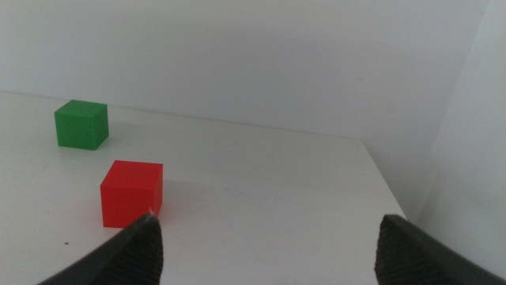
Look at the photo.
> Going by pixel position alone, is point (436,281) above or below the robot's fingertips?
In the picture, point (436,281) is below the robot's fingertips.
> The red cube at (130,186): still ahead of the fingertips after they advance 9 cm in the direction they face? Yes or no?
Yes
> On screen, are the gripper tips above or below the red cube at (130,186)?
The gripper tips appear below the red cube at (130,186) in the shot.
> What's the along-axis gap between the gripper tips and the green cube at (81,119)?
Close to 36.1 cm.
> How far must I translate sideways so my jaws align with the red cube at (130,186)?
It comes to 12.5 cm to the left.
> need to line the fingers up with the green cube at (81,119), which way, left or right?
Left!
